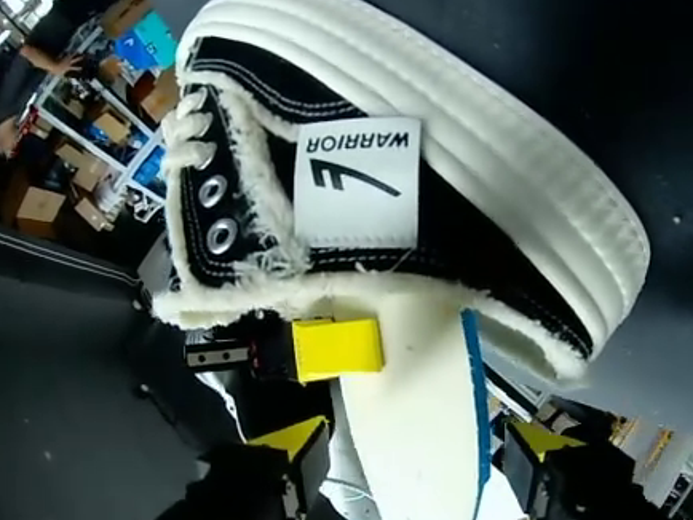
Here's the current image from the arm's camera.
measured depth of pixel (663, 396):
0.114 m.
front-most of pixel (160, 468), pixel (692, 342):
Pixel (692, 342).
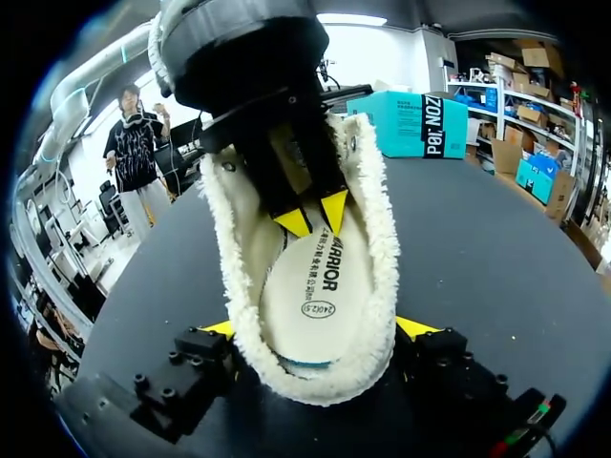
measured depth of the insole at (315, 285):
0.107 m.
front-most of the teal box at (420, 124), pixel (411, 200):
Pixel (411, 200).
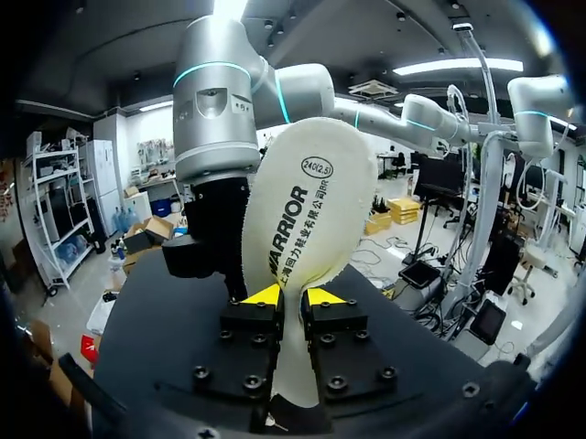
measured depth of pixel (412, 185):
3.786 m.
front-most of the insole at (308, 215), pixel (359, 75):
The insole at (308, 215).
